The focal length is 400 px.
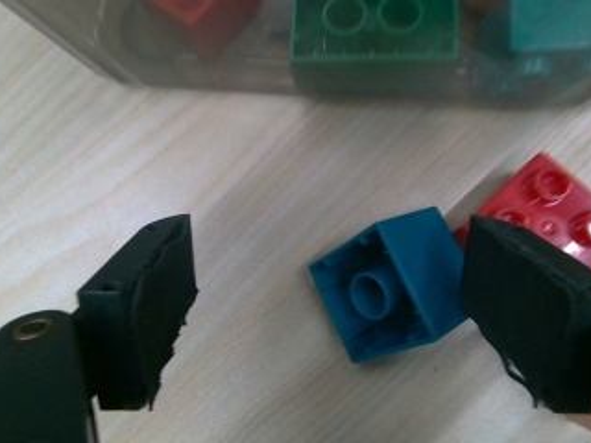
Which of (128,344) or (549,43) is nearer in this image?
(128,344)

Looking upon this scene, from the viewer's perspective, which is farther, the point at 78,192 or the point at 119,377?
the point at 78,192

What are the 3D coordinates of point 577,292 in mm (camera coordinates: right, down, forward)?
(44, 11, 62)

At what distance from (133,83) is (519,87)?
0.13m

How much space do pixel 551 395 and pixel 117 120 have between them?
15.5 centimetres

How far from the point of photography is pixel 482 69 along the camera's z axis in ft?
0.38

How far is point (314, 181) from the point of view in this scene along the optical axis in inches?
5.42

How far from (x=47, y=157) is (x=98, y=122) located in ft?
0.08

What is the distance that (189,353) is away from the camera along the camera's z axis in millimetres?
131

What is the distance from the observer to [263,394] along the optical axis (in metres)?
0.13

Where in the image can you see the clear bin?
(207, 74)

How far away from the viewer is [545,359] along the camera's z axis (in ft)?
0.22

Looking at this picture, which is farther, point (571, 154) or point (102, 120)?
point (102, 120)

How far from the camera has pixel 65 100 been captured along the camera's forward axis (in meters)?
0.16

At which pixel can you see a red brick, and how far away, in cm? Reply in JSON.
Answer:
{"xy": [564, 209], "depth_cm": 10.8}

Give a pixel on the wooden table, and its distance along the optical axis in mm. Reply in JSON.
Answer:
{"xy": [87, 185], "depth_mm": 148}

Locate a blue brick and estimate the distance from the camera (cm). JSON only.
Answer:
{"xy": [386, 285], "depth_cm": 10.5}

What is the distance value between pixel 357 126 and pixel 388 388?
0.283 ft

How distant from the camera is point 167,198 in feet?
0.47

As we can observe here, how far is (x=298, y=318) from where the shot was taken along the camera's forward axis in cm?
12.9

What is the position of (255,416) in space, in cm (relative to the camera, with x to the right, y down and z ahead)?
(-1.2, 6.1, 12.5)
